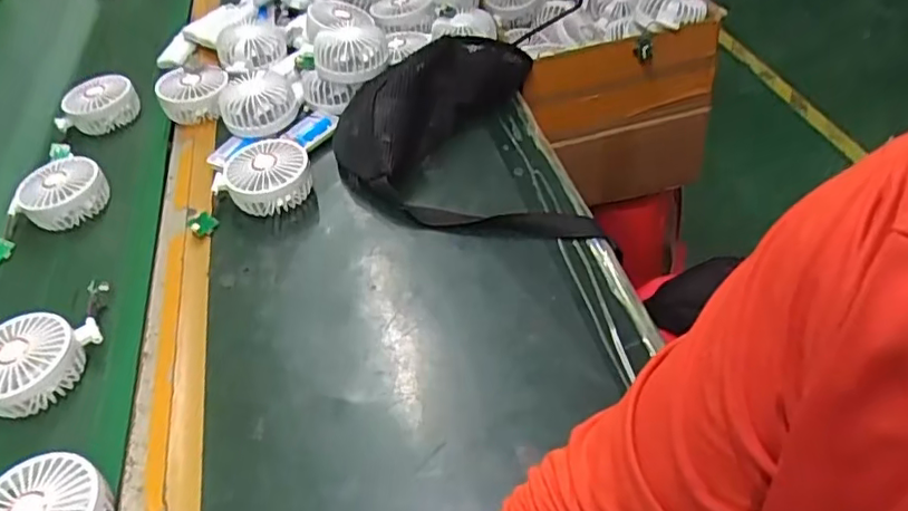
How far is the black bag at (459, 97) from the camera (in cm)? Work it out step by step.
Opposite edges: (340, 117), (604, 237)
Real size ≈ 31.0 cm
Size in pixels = sqrt((604 - 340)^2 + (237 - 117)^2) = 290 px
Focal length ≈ 640 px
Distance = focal length * real size / size in pixels = 640 * 31.0 / 290 = 68.4 cm
